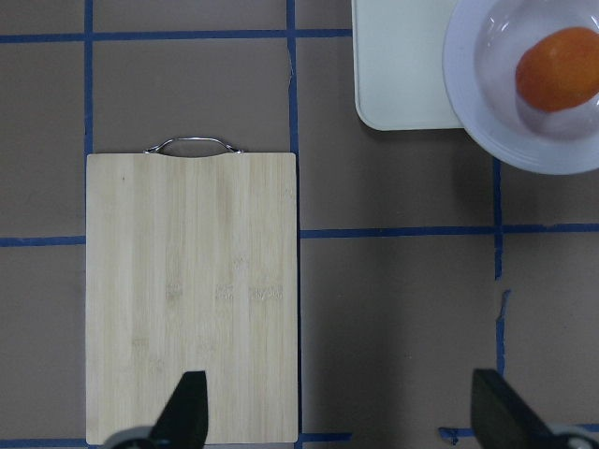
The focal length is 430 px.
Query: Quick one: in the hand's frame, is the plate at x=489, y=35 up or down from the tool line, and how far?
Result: 21.6cm up
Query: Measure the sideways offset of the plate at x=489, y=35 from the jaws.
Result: 17.3cm right
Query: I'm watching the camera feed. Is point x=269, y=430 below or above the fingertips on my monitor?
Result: below
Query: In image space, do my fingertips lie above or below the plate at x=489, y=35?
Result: below
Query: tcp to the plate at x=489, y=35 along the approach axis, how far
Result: approx. 30.0cm
